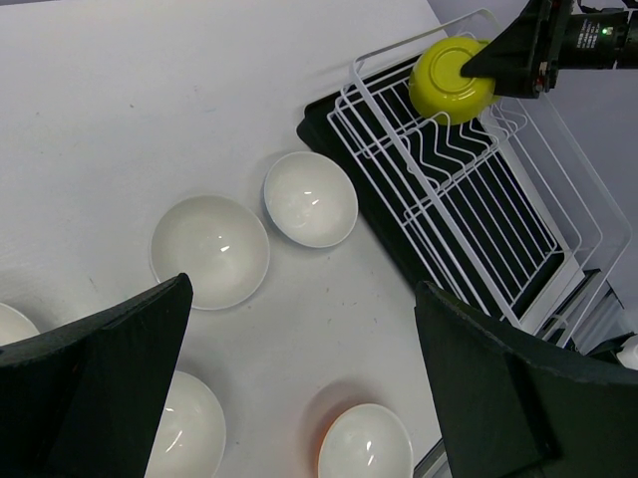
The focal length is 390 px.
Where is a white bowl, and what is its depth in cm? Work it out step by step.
Pixel: (209, 238)
Opposite edges: (164, 216), (259, 286)
Apparent size = sqrt((259 - 164)^2 + (286 - 216)^2) = 118 px
Real size: about 11.6 cm
Distance = focal length * real size / apparent size = 390 * 11.6 / 118 = 38.3 cm
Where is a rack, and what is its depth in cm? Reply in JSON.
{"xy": [501, 206], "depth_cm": 60.6}
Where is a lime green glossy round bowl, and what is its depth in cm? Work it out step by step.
Pixel: (440, 89)
Opposite edges: (440, 40), (460, 122)
Apparent size = sqrt((460 - 440)^2 + (122 - 40)^2) = 84 px
Real size: about 10.6 cm
Distance = focal length * real size / apparent size = 390 * 10.6 / 84 = 49.2 cm
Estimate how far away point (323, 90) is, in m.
0.578
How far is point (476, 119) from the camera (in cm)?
63.8
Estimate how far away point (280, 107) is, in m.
0.538
